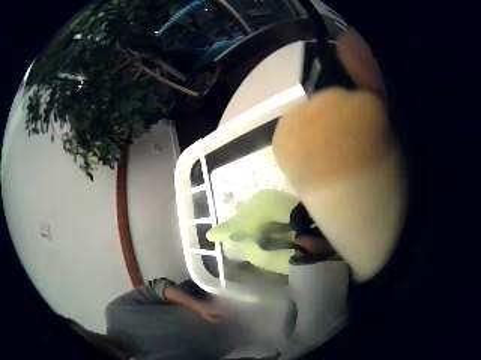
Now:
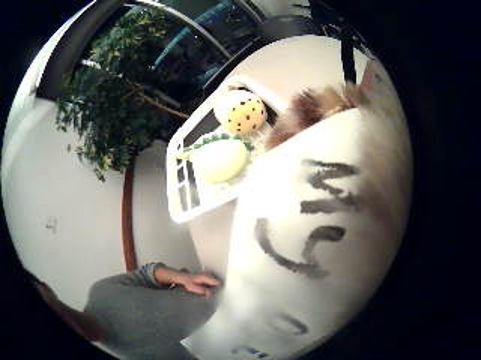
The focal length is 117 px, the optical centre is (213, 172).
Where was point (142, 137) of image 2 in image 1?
[135, 125]
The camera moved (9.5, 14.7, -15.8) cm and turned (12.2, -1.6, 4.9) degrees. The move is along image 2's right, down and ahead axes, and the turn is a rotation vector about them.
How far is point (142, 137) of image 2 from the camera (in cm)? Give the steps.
Match in image 1: (135, 125)
Lens distortion: too large to triangulate
Depth ≈ 69.7 cm
